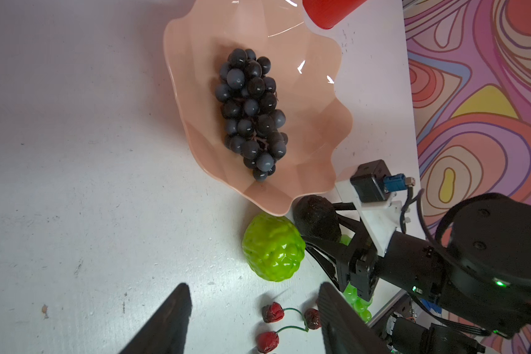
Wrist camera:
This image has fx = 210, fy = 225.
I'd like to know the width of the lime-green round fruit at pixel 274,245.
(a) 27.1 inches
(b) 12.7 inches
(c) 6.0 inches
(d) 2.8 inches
d
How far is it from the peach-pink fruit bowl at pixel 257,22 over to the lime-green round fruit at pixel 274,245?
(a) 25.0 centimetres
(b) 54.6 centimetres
a
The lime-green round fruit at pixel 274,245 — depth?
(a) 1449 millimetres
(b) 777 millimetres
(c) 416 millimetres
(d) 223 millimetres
d
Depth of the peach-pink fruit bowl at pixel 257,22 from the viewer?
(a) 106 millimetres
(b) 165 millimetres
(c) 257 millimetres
c
